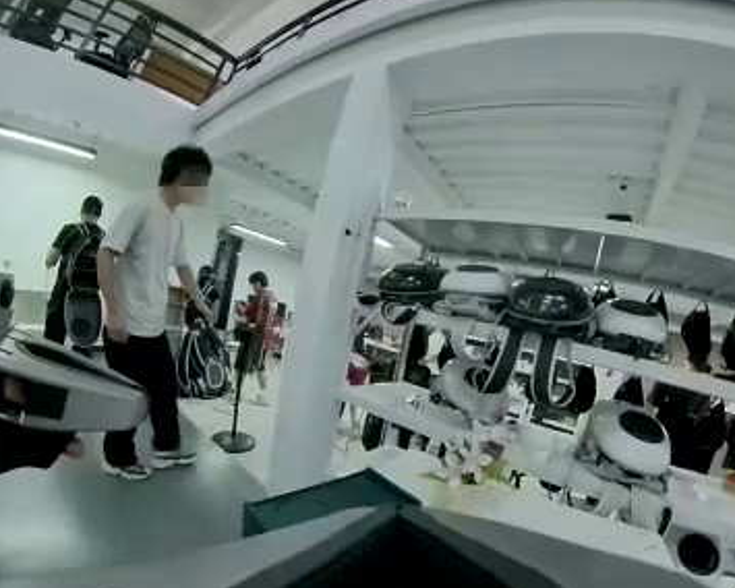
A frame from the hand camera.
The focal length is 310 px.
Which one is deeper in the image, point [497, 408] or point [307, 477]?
Point [307, 477]

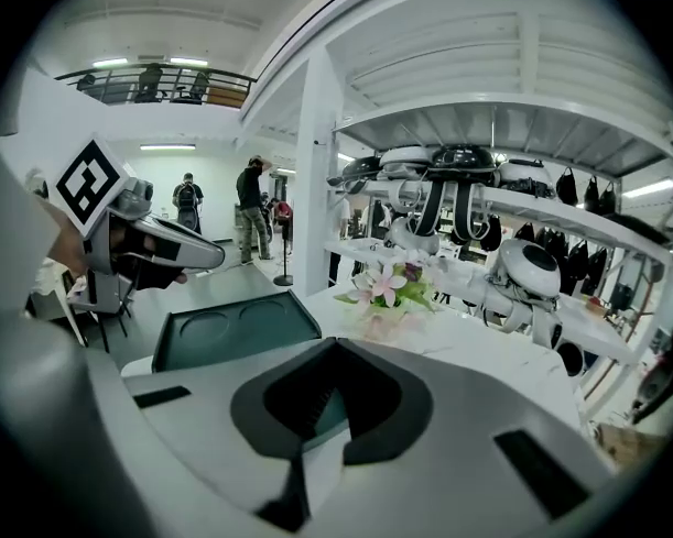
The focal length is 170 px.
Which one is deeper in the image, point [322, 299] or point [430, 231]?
Point [430, 231]

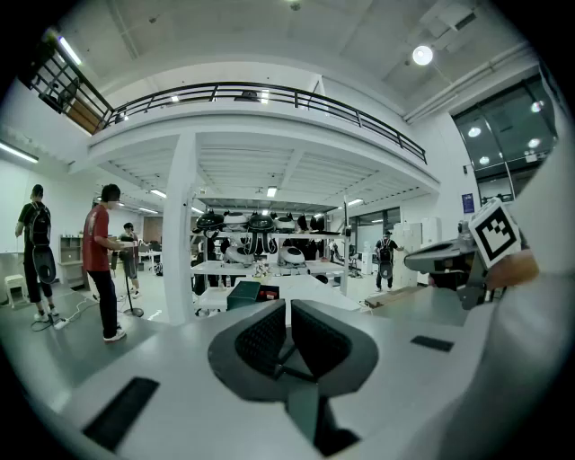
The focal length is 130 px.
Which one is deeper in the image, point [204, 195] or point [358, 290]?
Point [358, 290]

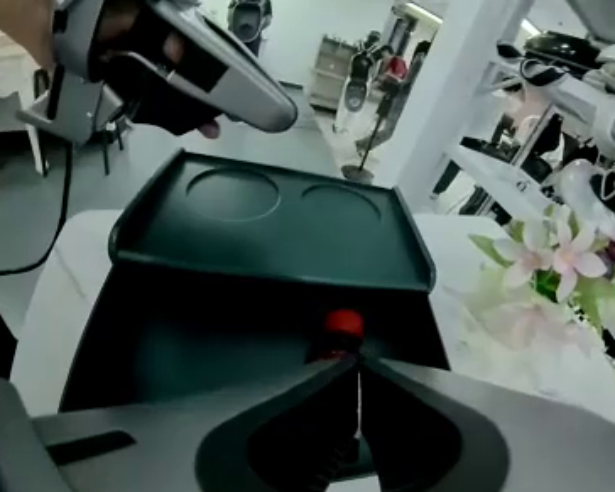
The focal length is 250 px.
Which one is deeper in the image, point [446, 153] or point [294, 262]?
Point [446, 153]

